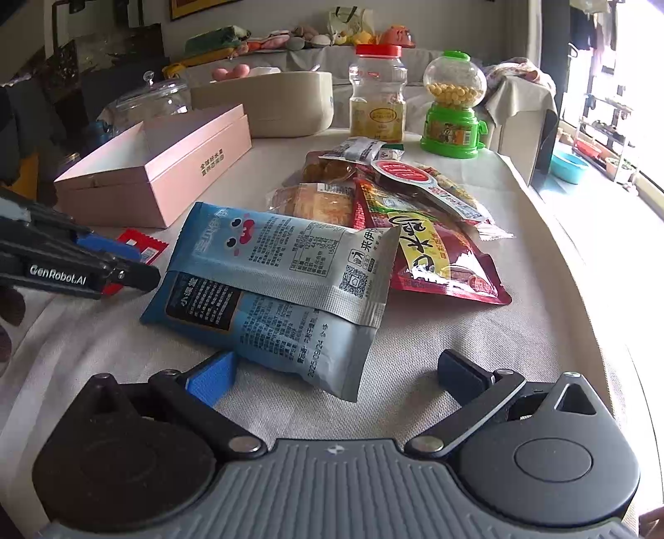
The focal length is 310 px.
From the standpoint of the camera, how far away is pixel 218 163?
0.328m

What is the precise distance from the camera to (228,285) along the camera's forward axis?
6.20 inches

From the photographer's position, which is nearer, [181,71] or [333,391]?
[333,391]

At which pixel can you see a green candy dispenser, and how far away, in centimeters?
(452, 108), 34.5 centimeters

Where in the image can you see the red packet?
(141, 245)

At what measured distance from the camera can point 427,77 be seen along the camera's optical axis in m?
0.341

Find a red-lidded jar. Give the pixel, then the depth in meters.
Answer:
(377,95), 0.363 meters

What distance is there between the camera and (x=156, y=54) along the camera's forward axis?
5.633 ft

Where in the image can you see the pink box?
(166, 174)

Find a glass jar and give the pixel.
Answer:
(145,104)

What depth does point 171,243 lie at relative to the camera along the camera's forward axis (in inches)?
9.51

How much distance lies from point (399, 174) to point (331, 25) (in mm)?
2073

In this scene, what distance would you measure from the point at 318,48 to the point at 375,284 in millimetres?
2144

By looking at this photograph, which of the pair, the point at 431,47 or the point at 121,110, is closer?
the point at 121,110

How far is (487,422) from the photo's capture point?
0.063 meters

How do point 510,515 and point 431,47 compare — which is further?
point 431,47

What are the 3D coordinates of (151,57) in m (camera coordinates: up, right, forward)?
(1.841, -1.510, 1.677)

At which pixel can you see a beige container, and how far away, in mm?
(270, 108), 394 mm

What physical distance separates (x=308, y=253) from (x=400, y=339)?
0.067 m

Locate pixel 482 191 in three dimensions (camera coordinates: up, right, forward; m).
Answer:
(0.098, 0.157, 0.297)

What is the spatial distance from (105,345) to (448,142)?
42.9cm

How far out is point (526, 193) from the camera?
280mm

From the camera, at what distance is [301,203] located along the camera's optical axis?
0.211 m
